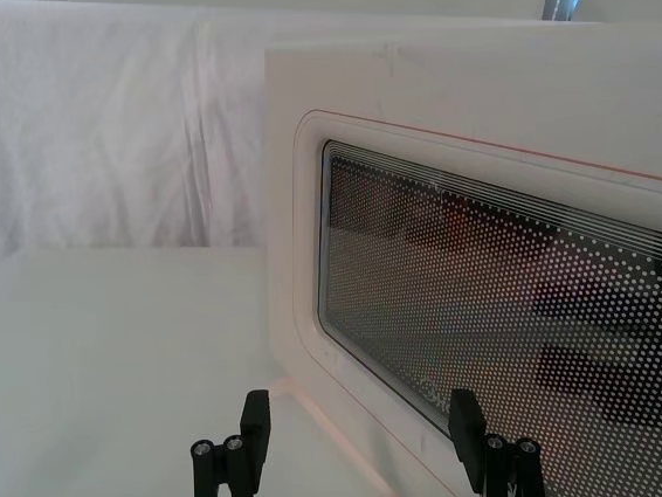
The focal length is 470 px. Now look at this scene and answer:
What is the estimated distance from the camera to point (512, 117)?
0.160 m

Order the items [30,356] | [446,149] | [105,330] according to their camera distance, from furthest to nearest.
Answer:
[105,330] > [30,356] > [446,149]

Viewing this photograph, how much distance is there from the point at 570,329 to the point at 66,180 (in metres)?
0.688

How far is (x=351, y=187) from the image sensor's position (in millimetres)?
257

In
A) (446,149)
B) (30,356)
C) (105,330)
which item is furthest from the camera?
(105,330)

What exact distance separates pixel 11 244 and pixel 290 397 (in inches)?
22.22

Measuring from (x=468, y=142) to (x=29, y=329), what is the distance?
1.474ft

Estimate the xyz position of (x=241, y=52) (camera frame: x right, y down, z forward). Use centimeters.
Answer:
(-12.0, -26.4, 61.8)

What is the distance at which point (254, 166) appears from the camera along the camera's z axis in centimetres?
67.8

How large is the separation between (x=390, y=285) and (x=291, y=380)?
16.7 cm

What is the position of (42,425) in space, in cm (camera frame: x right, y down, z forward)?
(-20.6, 12.7, 33.0)

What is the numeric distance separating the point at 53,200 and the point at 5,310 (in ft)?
0.805

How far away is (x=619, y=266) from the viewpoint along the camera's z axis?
15.1 centimetres

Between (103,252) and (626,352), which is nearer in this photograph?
(626,352)

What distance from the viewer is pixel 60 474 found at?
0.961ft

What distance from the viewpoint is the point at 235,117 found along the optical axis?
64.9cm

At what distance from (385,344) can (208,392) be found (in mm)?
175

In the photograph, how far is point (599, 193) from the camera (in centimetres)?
14.3

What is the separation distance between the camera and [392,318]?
0.254 m

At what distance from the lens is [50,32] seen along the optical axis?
0.591 meters

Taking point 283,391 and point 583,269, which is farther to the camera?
point 283,391

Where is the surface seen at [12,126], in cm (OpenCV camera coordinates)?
(-43.5, -16.6, 62.8)

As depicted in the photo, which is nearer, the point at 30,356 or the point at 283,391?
the point at 283,391
